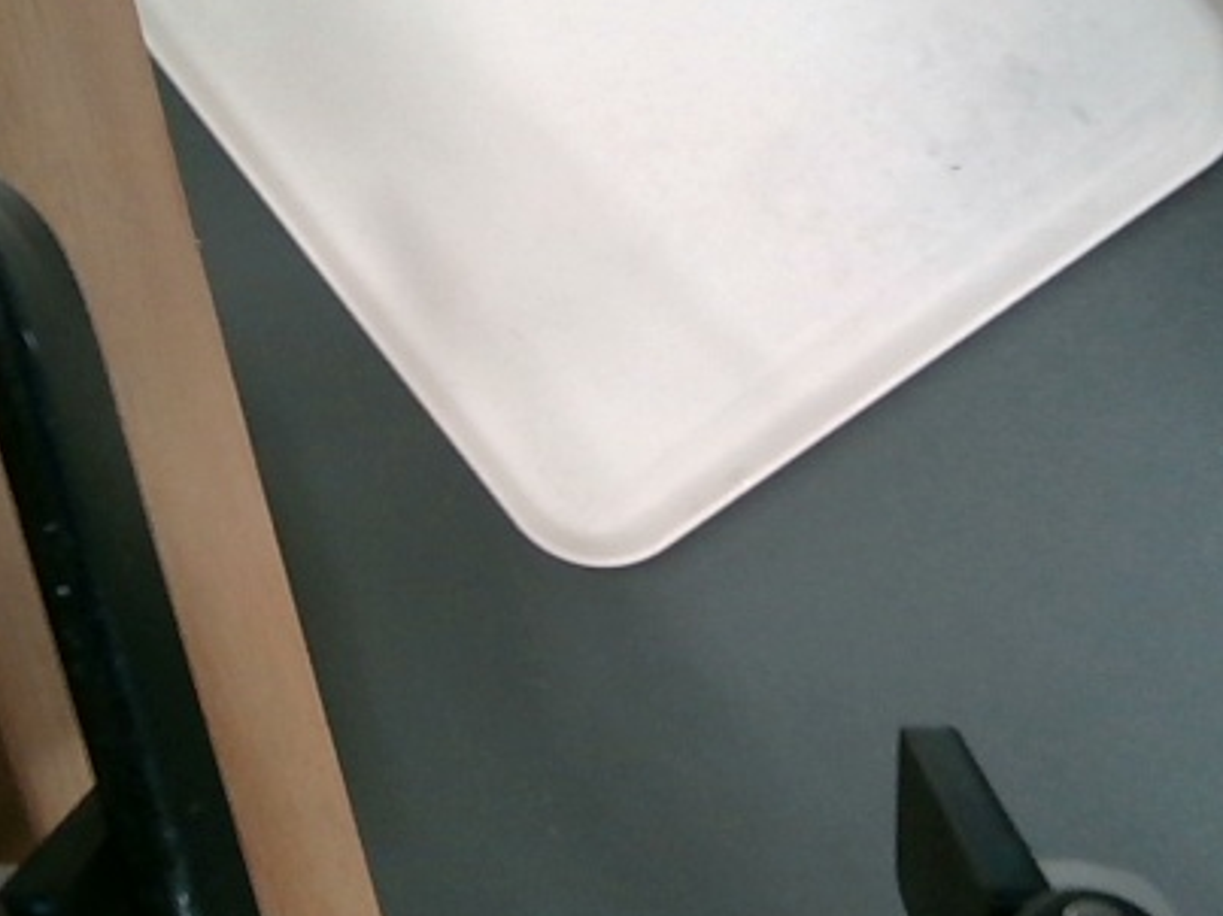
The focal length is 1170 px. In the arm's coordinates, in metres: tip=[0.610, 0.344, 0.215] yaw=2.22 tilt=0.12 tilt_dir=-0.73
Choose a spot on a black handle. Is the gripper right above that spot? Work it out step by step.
Black handle: pixel (86, 532)
Going straight down, the gripper lands at: (675, 404)
Gap right in the image ~ -0.035 m
Gap up in the image ~ 0.043 m (measured in the arm's xy plane; from this camera angle, the point appears below the landing spot)
Image right, in the arm's axes = (cos(yaw), sin(yaw)) = (cos(2.22), sin(2.22)) = (-0.605, 0.797)
Image up, in the arm's axes = (-sin(yaw), cos(yaw)) = (-0.797, -0.605)
Move = gap right * image right + gap up * image up = -0.035 * (-0.605, 0.797) + 0.043 * (-0.797, -0.605) = (-0.013, -0.054) m
Goal = tip + move = (0.610, 0.344) + (-0.013, -0.054) = (0.597, 0.290) m
Length of the move = sqrt((-0.013)**2 + (-0.054)**2) = 0.056 m
Lined up (within 0.02 m)? 0.056 >= 0.02, so no
